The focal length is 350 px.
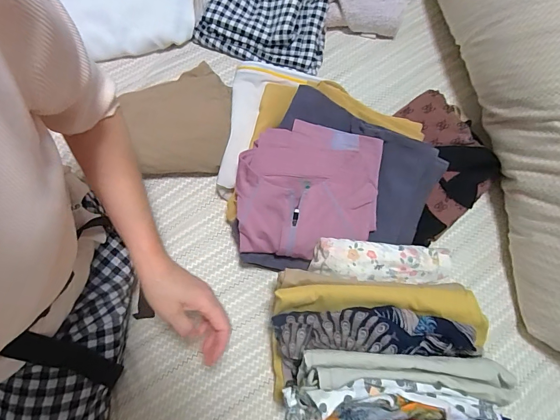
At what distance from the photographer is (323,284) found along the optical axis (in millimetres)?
475

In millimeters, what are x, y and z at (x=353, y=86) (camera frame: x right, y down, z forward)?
(138, -238, 678)

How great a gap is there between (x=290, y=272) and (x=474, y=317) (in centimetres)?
22.7

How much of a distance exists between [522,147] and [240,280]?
465 millimetres

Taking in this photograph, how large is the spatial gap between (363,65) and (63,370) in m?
0.71

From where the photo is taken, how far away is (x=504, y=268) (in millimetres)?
619

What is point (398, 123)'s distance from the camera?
596 mm

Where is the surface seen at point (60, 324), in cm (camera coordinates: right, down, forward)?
(-28.0, 14.5, 43.4)

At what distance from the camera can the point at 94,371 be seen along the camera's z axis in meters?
0.47

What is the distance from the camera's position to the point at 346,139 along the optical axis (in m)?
0.55

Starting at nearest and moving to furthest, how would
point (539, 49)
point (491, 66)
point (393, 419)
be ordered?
point (393, 419) < point (539, 49) < point (491, 66)

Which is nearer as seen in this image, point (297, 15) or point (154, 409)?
point (154, 409)

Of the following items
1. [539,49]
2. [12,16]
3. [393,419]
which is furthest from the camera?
[539,49]

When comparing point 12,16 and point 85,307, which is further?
point 85,307

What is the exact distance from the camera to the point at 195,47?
646 millimetres

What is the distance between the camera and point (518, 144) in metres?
0.56

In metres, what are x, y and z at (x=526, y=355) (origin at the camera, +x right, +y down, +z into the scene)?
(0.366, 0.216, 0.585)

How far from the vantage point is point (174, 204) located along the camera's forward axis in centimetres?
58.7

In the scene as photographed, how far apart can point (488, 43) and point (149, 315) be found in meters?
0.68

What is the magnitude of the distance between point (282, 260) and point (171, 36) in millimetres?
459

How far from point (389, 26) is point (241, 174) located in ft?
1.46

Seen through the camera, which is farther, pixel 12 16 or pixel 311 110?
pixel 311 110

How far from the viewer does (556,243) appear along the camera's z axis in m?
0.53
